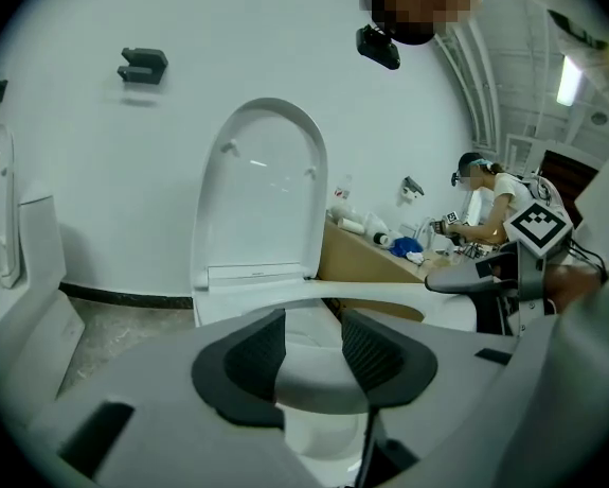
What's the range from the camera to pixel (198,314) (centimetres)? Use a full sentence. In camera coordinates, pixel (198,314) has a depth of 30.9 centimetres.
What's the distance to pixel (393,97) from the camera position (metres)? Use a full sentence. From the viewpoint of this photo, pixel (393,97) is 0.719 metres away.
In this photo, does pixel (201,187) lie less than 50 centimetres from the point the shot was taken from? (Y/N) Y
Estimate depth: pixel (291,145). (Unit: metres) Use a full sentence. The distance from the camera to pixel (291,145) is 0.434 metres.
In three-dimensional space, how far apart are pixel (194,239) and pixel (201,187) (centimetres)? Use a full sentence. Pixel (194,239) and pixel (201,187) sit about 12.6 centimetres from each other.
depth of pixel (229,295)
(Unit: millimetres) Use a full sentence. Pixel (229,295) appears at a camera distance of 391 millimetres.
